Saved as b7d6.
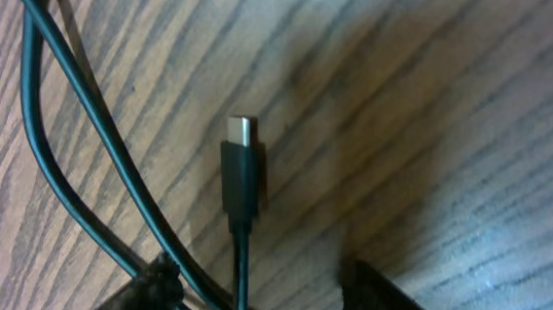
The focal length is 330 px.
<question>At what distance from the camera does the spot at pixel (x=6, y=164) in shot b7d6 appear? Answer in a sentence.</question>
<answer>The spot at pixel (x=6, y=164) in shot b7d6 sits about 12.8 centimeters away.</answer>
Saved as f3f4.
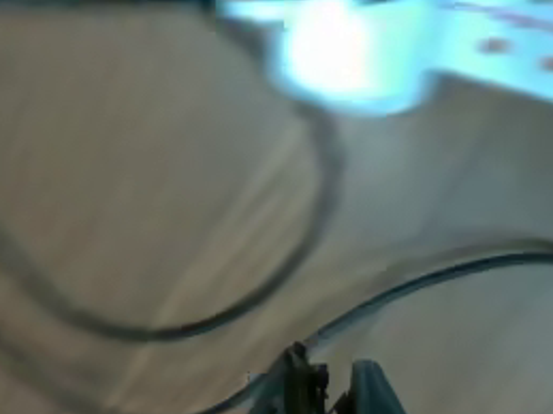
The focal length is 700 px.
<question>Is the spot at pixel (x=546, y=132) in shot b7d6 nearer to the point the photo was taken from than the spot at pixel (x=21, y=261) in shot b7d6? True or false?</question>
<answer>True</answer>
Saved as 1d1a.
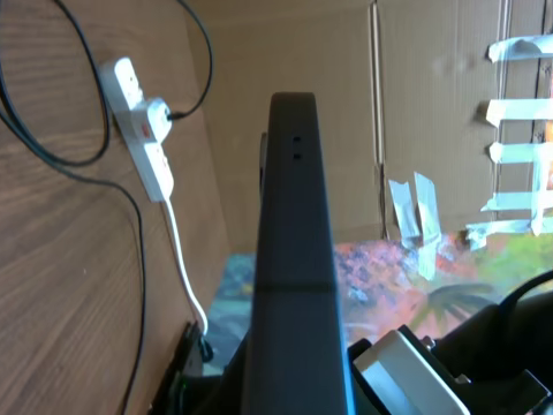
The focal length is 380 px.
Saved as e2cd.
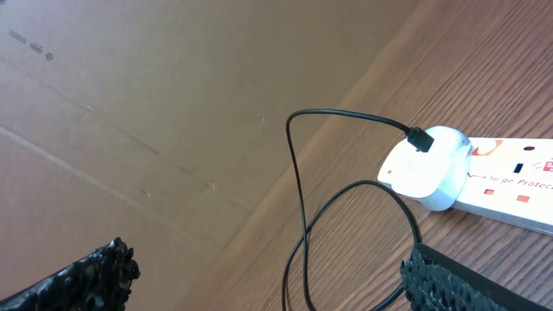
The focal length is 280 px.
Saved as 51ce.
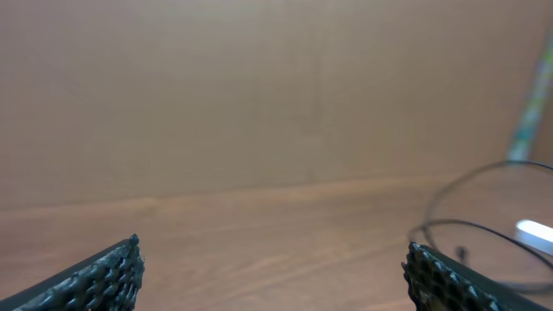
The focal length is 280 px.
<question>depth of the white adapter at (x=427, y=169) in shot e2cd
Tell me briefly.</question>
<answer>Depth: 24.1 centimeters.</answer>
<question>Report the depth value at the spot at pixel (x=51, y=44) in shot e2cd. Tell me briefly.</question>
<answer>It's about 53.1 centimeters away.</answer>
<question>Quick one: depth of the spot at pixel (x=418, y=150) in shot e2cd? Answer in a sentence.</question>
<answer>The camera is 25.8 centimeters from the spot at pixel (x=418, y=150) in shot e2cd.</answer>
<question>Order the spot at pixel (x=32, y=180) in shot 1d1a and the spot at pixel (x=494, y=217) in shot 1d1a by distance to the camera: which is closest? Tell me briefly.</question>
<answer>The spot at pixel (x=32, y=180) in shot 1d1a sits closer.</answer>
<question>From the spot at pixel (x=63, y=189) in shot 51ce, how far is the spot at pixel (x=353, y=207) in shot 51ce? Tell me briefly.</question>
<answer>Roughly 58.6 centimeters in a straight line.</answer>
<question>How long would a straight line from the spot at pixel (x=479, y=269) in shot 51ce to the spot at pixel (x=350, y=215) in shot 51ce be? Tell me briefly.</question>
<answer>It comes to 21.8 centimeters.</answer>
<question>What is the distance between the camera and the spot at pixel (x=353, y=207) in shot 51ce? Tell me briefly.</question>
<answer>Looks like 58.9 centimeters.</answer>
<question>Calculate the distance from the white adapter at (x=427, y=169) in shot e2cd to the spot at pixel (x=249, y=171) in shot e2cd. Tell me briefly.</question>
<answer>approx 45.5 centimeters</answer>
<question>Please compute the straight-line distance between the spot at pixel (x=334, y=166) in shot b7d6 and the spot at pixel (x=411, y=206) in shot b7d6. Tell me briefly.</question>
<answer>Straight line: 2.3 centimeters.</answer>
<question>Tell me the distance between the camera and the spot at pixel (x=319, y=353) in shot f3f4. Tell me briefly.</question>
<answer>33.3 centimeters from the camera.</answer>
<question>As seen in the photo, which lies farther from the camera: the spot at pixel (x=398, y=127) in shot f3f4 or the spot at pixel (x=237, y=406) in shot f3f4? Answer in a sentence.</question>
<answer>The spot at pixel (x=237, y=406) in shot f3f4 lies farther out.</answer>
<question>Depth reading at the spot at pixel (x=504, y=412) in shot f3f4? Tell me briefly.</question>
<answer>Depth: 32.2 centimeters.</answer>
